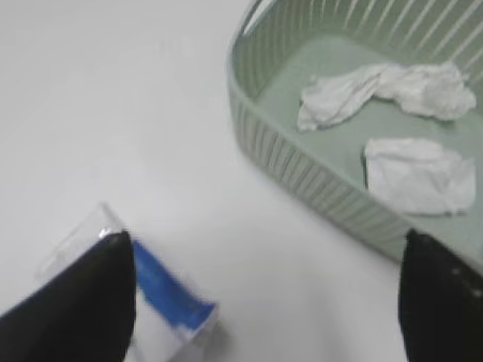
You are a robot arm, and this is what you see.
> What's the approach distance from the fingertips to the paper at (417, 176) in centimetres?
About 20.8 centimetres along the axis.
> The paper at (417, 176) sideways from the fingers: how far in centimetres?
I'd say 9.8 centimetres right.
